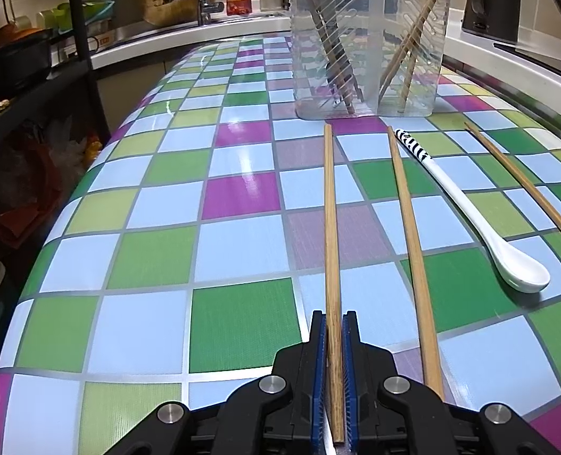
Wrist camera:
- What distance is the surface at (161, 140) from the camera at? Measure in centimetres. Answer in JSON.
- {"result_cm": 28.1}
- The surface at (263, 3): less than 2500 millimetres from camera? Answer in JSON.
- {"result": true}
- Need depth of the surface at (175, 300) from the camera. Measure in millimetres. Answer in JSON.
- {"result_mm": 148}
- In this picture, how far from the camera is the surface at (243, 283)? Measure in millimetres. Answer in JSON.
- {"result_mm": 153}
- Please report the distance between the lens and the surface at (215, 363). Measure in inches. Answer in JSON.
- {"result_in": 4.8}
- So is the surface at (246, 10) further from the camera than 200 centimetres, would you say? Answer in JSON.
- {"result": false}
